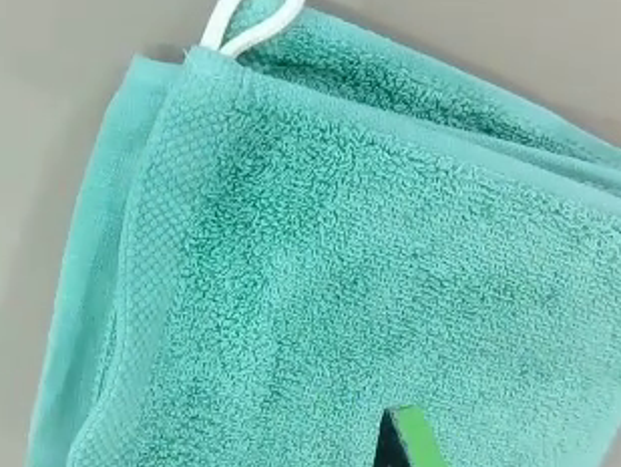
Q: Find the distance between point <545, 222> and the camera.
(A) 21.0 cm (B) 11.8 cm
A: A
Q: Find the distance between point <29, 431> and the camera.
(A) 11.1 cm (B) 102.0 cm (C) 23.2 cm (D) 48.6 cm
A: C
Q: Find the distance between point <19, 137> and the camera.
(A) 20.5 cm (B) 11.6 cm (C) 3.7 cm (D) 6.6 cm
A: A
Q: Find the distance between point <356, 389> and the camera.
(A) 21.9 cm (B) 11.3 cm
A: A
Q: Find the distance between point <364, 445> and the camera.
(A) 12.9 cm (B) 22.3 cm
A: B
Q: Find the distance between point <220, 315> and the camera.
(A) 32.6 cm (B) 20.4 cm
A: B
